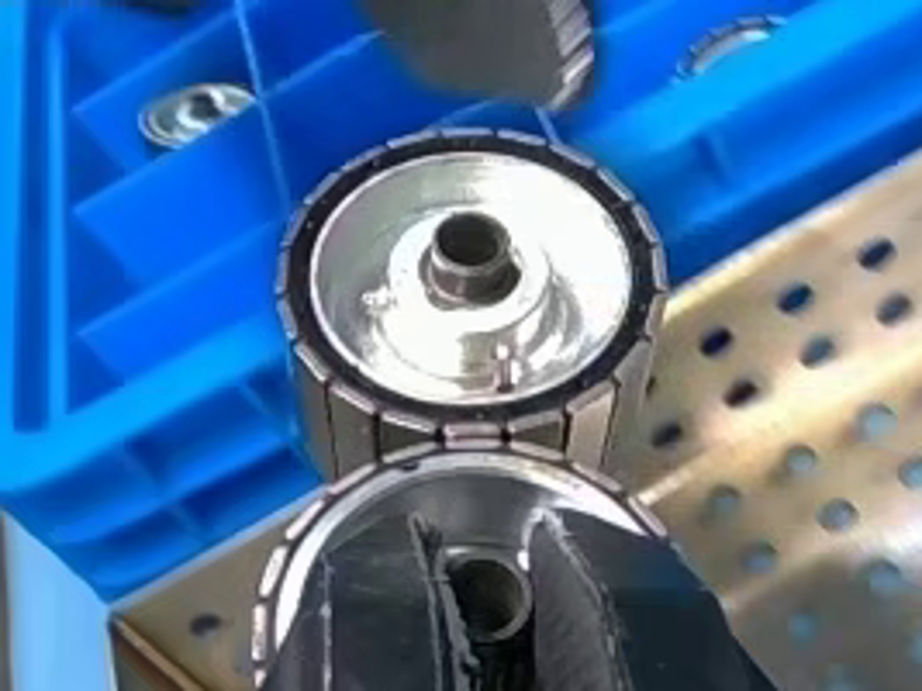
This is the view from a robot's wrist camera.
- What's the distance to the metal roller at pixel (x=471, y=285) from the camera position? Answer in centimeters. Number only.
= 11.2
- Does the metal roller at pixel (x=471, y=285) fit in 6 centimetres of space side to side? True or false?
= True
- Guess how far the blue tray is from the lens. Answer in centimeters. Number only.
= 24.5
